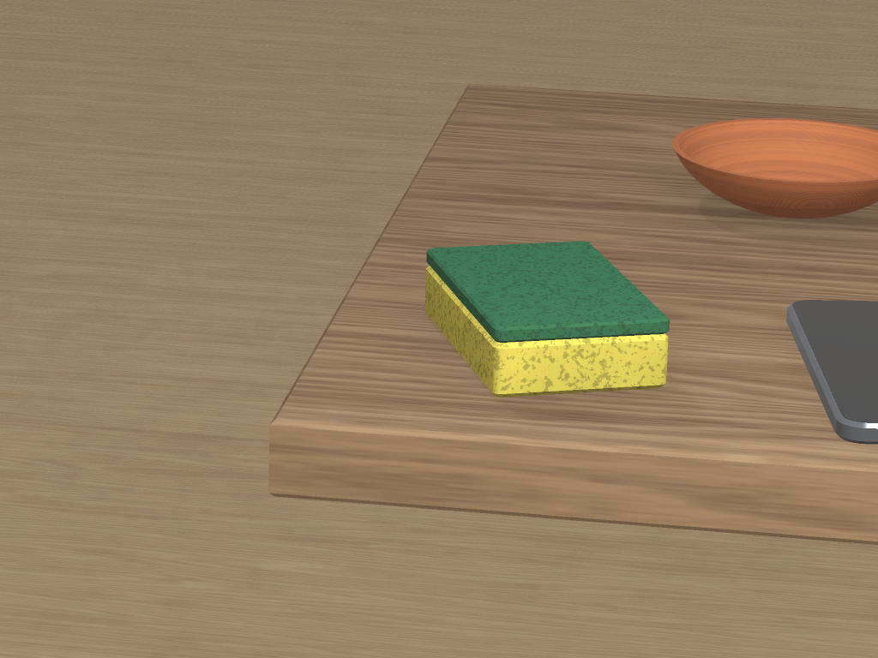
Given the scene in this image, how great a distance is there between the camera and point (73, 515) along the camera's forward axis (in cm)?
332.3

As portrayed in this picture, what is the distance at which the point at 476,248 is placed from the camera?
128.4 centimetres

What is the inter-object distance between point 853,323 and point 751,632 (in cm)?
184.5

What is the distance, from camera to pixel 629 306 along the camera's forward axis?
3.993ft

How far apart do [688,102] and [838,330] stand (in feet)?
1.30

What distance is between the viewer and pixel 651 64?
17.423 feet

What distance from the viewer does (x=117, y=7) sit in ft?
18.38

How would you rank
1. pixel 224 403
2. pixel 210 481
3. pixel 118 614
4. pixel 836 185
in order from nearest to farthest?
pixel 836 185 → pixel 118 614 → pixel 210 481 → pixel 224 403

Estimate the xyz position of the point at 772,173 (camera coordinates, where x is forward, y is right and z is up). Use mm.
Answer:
(1493, 153, 72)

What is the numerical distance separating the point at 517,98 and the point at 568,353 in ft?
1.49

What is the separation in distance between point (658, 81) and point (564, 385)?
403.1cm

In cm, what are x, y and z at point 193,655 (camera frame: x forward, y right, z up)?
(299.6, -22.7, -30.2)

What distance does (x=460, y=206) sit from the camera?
144.1cm

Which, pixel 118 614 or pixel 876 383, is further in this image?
pixel 118 614

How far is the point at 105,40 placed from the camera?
17.579 ft

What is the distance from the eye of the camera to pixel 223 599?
10.253ft

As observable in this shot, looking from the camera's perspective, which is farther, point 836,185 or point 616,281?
point 836,185

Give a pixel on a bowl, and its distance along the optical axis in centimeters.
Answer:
(785,160), 149.9 centimeters
